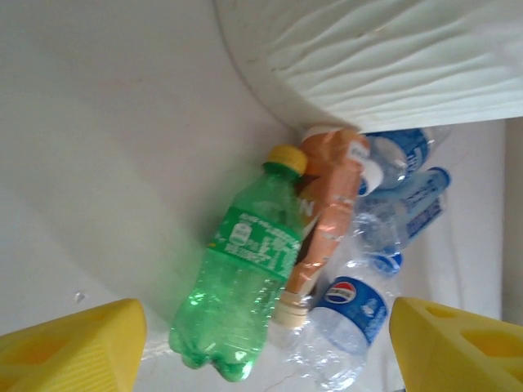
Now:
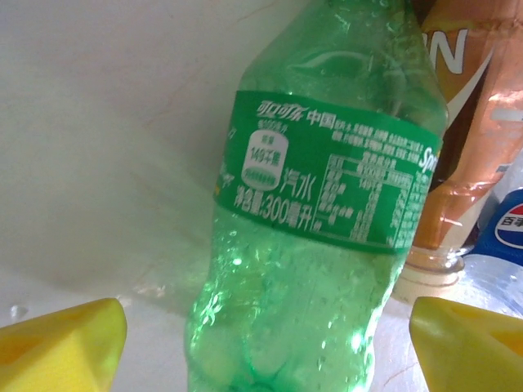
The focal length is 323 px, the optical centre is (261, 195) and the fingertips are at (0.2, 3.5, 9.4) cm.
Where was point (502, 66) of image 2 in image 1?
[324, 216]
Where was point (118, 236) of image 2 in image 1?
[147, 265]
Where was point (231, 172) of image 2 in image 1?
[224, 237]
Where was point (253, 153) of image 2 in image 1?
[236, 231]
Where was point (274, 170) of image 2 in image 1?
[244, 238]
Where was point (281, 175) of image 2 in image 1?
[246, 240]
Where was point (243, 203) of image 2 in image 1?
[229, 250]
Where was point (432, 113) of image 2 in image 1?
[299, 229]
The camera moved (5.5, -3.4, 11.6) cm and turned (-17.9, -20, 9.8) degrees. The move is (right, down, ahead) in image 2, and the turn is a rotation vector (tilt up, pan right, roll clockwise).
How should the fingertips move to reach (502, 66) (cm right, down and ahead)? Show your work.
Same point in image 1: (324, 216)
Lens distortion: too large to triangulate
Estimated depth ≈ 9.1 cm
Right of the camera ≈ 6.9 cm
Down from the camera ≈ -3.7 cm
Offset = (right, down, depth) − fingertips = (6.9, -3.7, 9.1) − (0.2, 3.5, 9.4) = (6.7, -7.2, -0.3) cm
Is that point where the fingertips would close? no
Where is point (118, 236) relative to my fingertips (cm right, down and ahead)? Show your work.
Same point in image 1: (147, 265)
Lens distortion: small
Corrected for the turn = (147, 265) rotated by (17.9, 20, -9.8) degrees = (270, 169)
Disparity in x = 270 − 118 = 152 px
Pixels from centre = 270 − 261 = 9 px
Depth = (focal length × move right − pixels from centre × move ahead) ÷ disparity = (323 × 5.5 − 9 × 11.6) ÷ 152 = (1776.5 − 104.4) ÷ 152 = 1672.1 ÷ 152 = 11.0 cm
Right of the camera = (x − centre x) × depth ÷ focal length = (118 − 261) × 11.0 ÷ 323 = -4.9 cm
Down from the camera = (y − centre y) × depth ÷ focal length = (236 − 195) × 11.0 ÷ 323 = 1.4 cm
Offset = (right, down, depth) − fingertips = (-4.9, 1.4, 11.0) − (0.2, 3.5, 9.4) = (-5.1, -2.1, 1.6) cm
Is that point where the fingertips would close? no
